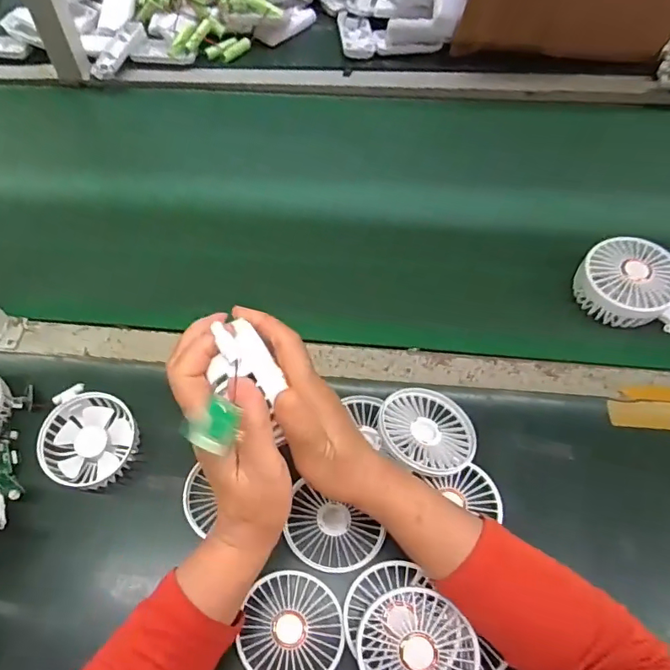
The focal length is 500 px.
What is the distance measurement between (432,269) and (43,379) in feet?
1.578

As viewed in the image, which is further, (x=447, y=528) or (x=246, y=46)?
(x=246, y=46)

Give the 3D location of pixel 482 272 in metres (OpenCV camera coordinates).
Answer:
(0.171, -0.070, 0.633)

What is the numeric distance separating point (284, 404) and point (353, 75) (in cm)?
62.1

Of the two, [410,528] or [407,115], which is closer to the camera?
[410,528]

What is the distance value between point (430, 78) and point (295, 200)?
0.248 m

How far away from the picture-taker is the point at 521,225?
0.612 metres

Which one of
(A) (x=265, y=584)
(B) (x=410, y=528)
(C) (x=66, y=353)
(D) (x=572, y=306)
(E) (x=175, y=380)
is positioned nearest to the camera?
(E) (x=175, y=380)

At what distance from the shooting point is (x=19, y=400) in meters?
0.473

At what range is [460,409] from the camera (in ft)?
1.574

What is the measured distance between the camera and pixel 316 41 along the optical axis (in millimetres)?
795

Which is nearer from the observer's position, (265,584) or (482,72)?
(265,584)

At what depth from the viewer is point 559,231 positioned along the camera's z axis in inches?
22.87

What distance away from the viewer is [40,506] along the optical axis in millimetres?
428

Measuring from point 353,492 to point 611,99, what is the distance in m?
0.707

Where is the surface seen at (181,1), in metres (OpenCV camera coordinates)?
(-0.226, -0.478, 0.770)

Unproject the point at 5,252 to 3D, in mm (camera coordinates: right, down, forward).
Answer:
(-435, -108, 636)

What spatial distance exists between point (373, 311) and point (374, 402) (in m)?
0.260

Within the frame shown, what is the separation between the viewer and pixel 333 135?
2.454 feet

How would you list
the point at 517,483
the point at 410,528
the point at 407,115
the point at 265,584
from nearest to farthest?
the point at 410,528 → the point at 265,584 → the point at 517,483 → the point at 407,115

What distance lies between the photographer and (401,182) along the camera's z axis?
713mm

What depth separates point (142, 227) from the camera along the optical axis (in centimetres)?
73.5

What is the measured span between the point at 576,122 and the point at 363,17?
0.339 meters
